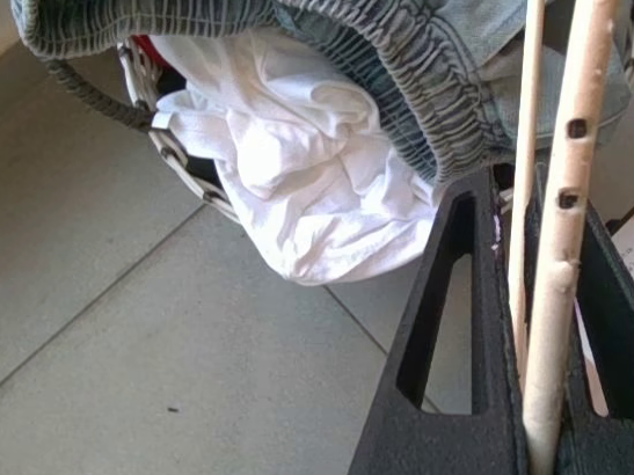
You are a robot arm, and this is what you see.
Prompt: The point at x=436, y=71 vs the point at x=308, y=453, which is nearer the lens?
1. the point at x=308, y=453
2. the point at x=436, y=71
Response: 2.

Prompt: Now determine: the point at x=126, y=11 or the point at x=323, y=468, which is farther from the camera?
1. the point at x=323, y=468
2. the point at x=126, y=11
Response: 1.

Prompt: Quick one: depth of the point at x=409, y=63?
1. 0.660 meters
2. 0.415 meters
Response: 2.

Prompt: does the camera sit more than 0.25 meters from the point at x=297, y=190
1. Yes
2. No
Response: 1.

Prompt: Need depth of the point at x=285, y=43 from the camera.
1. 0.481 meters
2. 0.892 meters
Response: 1.

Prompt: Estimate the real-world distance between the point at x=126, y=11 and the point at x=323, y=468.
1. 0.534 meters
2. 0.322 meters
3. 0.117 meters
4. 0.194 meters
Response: 1.

